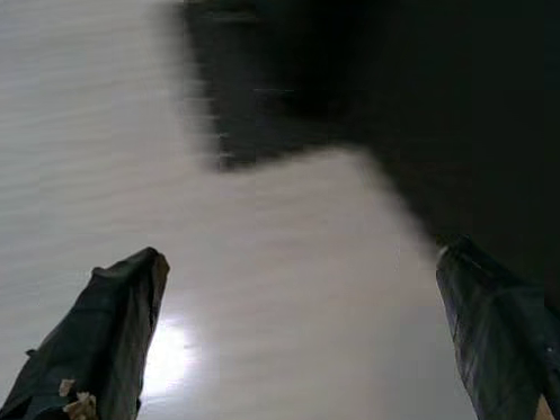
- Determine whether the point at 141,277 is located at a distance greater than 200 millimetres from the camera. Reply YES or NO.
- NO
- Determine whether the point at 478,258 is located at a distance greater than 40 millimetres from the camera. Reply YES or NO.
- YES
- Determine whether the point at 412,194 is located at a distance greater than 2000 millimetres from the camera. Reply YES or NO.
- NO
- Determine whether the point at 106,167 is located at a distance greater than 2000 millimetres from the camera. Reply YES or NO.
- NO
